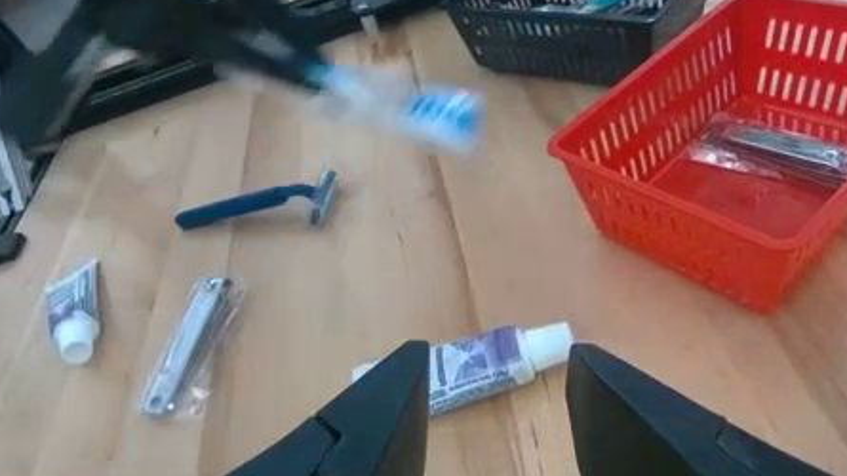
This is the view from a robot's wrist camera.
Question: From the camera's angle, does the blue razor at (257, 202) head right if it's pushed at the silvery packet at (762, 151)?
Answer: yes

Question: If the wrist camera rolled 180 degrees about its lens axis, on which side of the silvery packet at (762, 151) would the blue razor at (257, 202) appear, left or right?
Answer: right

